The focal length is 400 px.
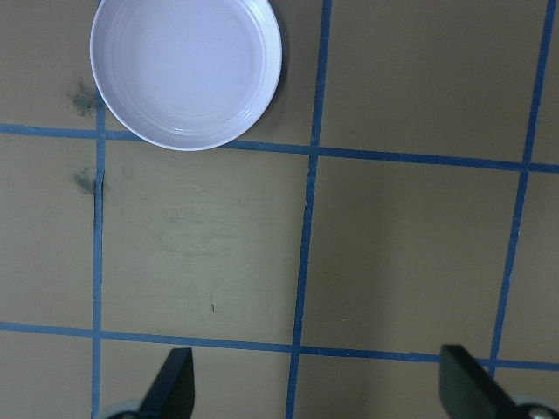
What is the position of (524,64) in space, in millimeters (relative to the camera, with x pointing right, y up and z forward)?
(263, 157, 440)

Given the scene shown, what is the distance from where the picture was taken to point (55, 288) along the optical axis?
1.565 ft

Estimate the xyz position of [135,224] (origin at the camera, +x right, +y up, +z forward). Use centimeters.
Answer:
(-17.2, -2.0, 46.6)

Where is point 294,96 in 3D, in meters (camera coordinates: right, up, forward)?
(0.011, 0.122, 0.446)

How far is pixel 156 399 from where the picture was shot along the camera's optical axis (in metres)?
0.112

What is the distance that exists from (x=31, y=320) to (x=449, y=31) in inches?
22.99

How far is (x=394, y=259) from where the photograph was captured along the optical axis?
47.1 cm

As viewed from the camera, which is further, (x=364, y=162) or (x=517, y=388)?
(x=517, y=388)

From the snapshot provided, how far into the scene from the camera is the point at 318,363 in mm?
489

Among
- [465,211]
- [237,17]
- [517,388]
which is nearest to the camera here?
[237,17]

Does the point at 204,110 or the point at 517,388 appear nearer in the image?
the point at 204,110

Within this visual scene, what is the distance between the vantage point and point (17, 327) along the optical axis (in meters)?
0.484

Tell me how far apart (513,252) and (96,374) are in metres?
0.519

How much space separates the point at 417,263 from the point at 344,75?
0.230 m

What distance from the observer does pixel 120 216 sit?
0.465 metres

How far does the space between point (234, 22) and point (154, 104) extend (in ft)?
0.407

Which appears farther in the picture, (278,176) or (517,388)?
(517,388)

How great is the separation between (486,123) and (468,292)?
19.7 cm

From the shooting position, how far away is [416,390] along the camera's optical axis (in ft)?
1.619

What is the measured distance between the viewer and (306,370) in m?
0.490

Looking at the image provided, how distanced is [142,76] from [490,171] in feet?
1.316

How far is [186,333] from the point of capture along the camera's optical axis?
484mm

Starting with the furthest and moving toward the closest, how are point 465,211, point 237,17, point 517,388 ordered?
1. point 517,388
2. point 465,211
3. point 237,17
